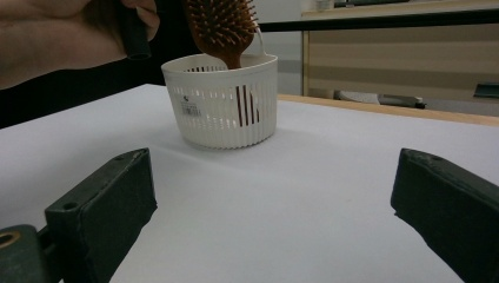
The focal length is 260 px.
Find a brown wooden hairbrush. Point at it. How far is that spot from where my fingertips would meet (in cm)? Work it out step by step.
Where the fingertips would meet: at (269, 156), depth ≈ 11.2 cm
Brown wooden hairbrush: at (223, 25), depth ≈ 30.1 cm
Ahead = object depth - fingertip depth = 30.1 - 11.2 = 18.9 cm
Right of the fingertips ≈ -3.9 cm
Down from the fingertips ≈ -14.3 cm
Total distance = √(ahead² + right² + down²) = √(18.9² + (-3.9)² + (-14.3)²) = 24.0 cm
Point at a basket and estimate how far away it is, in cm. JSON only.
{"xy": [224, 99], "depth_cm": 29.5}
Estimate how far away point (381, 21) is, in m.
0.95
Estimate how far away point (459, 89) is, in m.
1.16
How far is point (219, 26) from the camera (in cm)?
30.0
